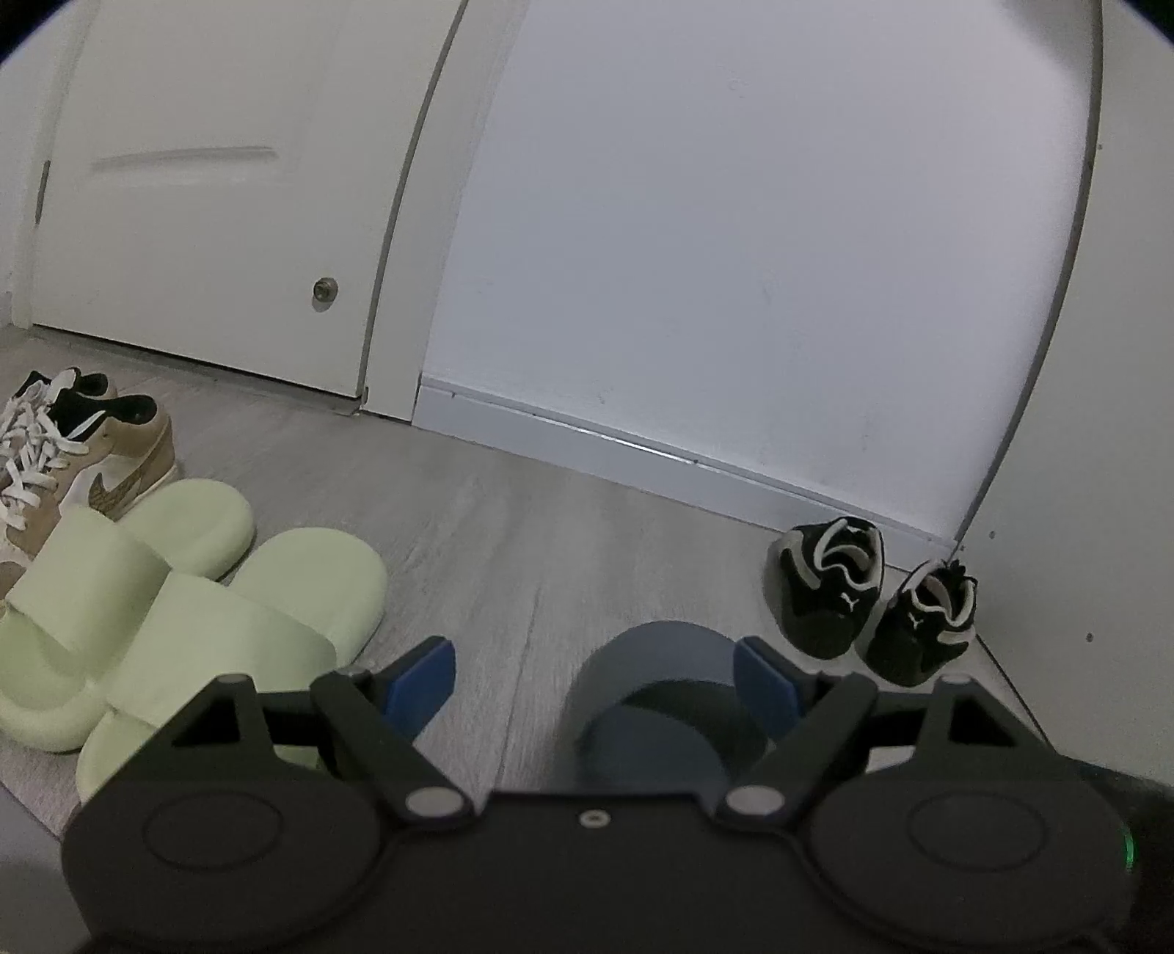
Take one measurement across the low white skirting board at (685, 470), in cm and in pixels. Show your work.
Real size ≈ 5.6 cm
Edge pixels: (677, 500), (690, 453)
Apparent size = √((690 − 677)² + (500 − 453)²) = 49 px
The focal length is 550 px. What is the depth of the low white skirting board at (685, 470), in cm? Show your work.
Distance = focal length × real size / apparent size = 550 × 5.6 / 49 = 62.9 cm
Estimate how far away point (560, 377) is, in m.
0.588
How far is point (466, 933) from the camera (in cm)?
3.8
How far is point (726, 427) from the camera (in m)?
0.606
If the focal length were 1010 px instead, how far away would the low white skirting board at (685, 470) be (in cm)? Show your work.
Distance = focal length × real size / apparent size = 1010 × 5.6 / 49 = 115.4 cm
